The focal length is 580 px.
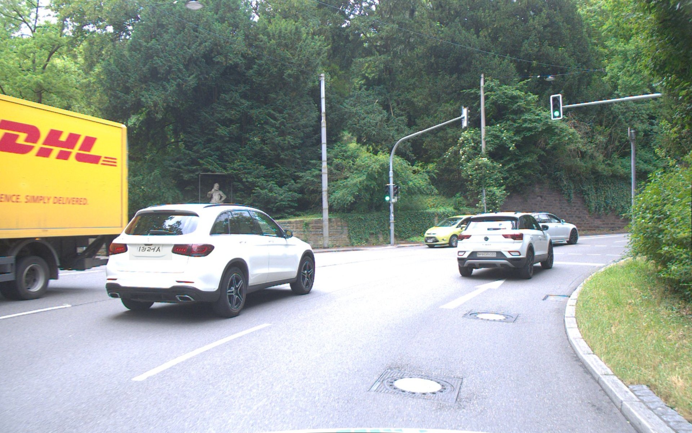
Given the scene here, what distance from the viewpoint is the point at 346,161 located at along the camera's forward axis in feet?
114

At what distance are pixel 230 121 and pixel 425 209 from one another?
14.0 meters

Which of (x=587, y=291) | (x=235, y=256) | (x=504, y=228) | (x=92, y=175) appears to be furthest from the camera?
(x=504, y=228)

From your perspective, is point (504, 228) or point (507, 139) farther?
point (507, 139)

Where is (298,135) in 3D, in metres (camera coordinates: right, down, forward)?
(-3.21, -4.49, 35.37)

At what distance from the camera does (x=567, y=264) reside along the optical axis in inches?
677

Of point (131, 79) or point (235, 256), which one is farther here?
point (131, 79)

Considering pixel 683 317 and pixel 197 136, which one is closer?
pixel 683 317

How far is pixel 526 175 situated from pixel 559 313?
30816mm

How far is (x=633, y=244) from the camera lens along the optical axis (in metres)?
9.73

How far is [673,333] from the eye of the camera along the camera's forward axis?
647 centimetres

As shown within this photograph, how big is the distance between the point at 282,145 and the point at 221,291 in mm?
26978

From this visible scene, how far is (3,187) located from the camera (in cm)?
934

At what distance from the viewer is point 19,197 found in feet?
31.5

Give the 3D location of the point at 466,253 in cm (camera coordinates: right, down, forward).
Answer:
(273, 91, 1379)

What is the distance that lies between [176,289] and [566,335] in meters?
5.20

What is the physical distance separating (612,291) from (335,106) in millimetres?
35286

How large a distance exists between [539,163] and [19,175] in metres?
33.5

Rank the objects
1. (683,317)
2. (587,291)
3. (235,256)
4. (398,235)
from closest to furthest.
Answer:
(683,317), (235,256), (587,291), (398,235)

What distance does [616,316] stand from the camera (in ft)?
25.7

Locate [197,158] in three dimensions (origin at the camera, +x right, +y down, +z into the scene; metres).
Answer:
(-9.21, -3.07, 34.70)

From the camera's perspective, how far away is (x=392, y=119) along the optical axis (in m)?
39.4

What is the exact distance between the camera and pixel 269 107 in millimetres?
34685
